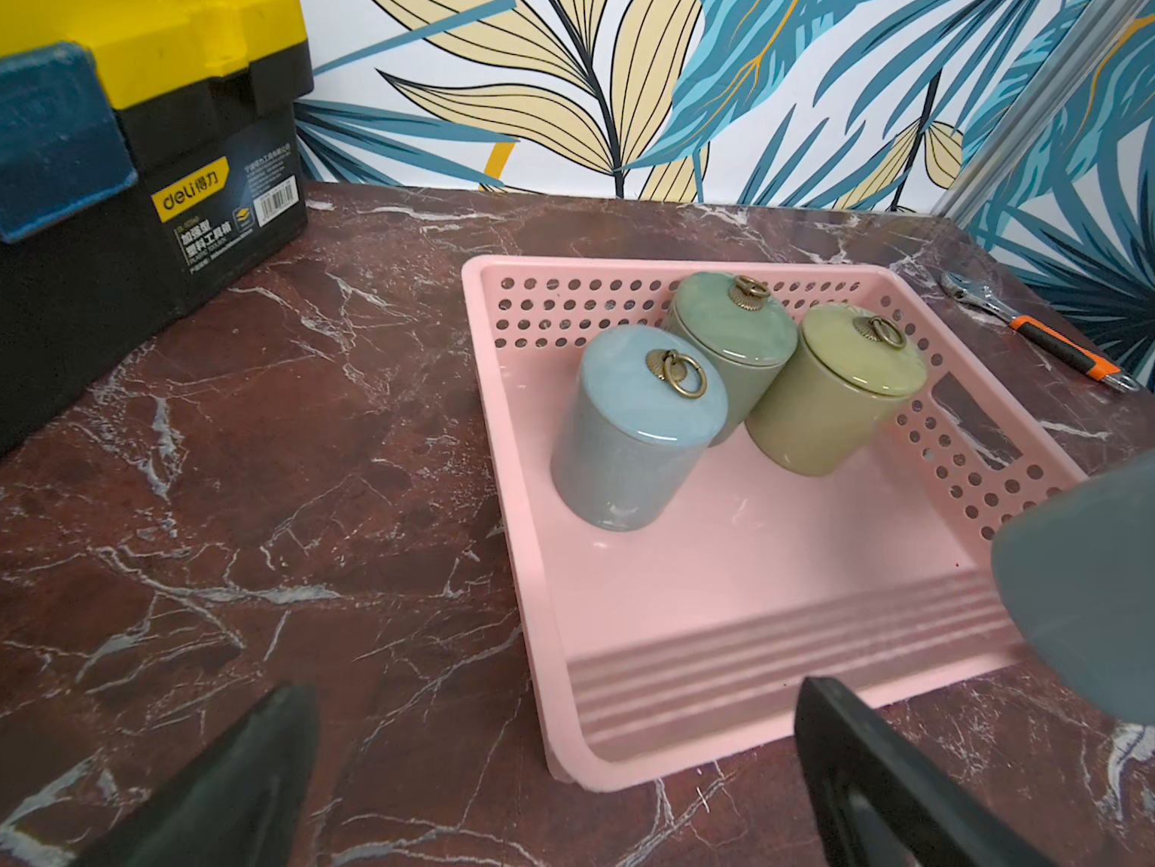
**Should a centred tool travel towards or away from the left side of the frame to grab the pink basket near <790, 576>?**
away from

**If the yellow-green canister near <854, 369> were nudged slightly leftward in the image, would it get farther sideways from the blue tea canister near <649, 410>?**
no

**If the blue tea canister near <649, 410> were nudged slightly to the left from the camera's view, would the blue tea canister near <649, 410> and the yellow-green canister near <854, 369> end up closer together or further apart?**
further apart

